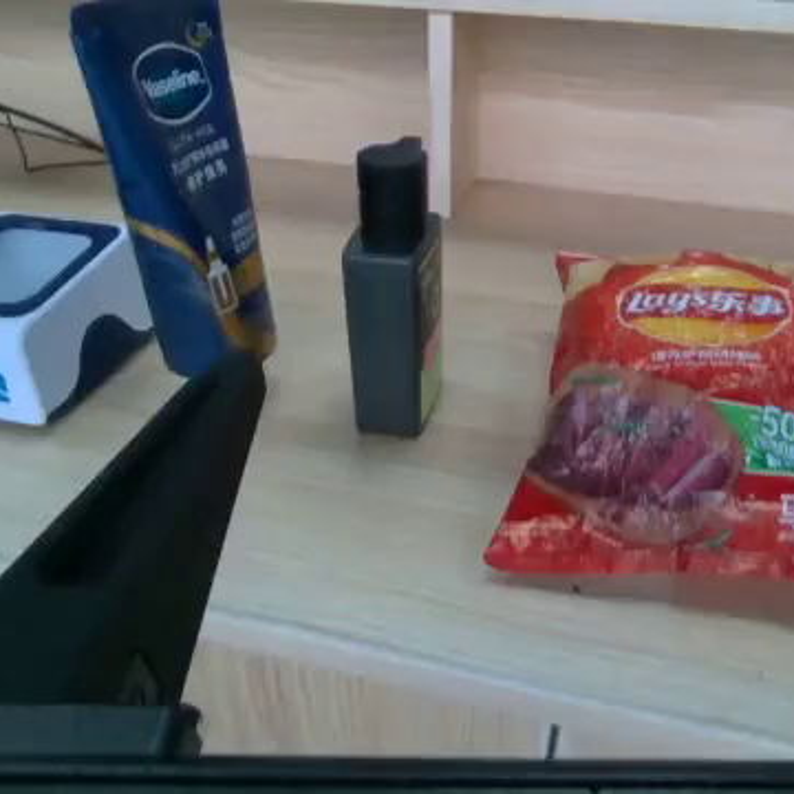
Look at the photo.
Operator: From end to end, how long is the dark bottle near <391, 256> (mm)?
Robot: 138 mm.
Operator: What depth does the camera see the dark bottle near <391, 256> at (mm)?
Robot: 309 mm.
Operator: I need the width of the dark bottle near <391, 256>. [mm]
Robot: 44 mm.
